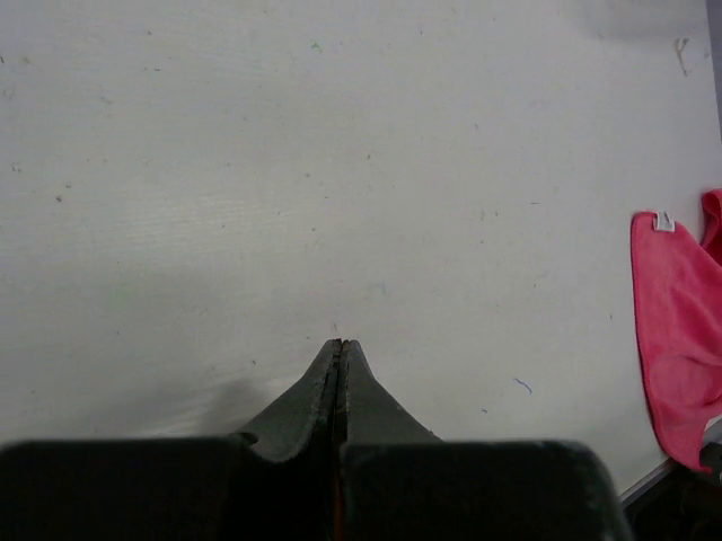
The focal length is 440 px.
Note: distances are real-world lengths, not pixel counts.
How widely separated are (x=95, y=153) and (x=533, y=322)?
0.309 m

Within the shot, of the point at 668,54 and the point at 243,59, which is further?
the point at 668,54

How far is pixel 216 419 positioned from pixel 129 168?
12.6cm

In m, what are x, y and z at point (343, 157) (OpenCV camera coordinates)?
(-0.015, -0.070, 0.262)

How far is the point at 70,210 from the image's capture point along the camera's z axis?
0.614 feet

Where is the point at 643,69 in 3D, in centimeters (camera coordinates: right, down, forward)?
(29.5, -22.0, 46.6)

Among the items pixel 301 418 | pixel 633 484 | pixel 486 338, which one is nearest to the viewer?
pixel 301 418

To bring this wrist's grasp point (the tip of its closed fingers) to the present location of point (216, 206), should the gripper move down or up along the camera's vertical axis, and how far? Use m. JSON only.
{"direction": "up", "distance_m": 0.058}

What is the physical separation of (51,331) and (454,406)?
0.233 m

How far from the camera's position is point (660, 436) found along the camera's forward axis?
43.7 cm

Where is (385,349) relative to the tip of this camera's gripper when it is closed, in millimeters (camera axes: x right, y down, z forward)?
(19, 22, 122)

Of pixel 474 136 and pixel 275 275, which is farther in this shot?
pixel 474 136

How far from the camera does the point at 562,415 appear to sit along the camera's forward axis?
36.1cm

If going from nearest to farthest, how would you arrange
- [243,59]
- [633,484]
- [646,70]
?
[243,59]
[633,484]
[646,70]

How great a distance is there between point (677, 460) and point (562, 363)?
0.209 metres

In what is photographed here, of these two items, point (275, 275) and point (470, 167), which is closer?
point (275, 275)

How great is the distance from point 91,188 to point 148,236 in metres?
0.030

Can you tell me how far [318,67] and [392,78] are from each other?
0.173ft

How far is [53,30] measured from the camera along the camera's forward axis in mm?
187

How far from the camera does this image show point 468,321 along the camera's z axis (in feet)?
1.014

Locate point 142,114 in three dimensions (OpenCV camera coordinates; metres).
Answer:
(-0.106, -0.075, 0.204)

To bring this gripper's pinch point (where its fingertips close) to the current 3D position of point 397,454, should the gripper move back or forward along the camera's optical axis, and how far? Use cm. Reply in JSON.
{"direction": "back", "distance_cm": 11.5}

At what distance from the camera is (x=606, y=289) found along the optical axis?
0.405m

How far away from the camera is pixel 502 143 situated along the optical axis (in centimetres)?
33.8

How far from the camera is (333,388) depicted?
0.331 feet

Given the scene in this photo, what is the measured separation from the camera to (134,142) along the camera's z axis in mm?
202

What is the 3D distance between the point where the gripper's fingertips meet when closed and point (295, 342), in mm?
97
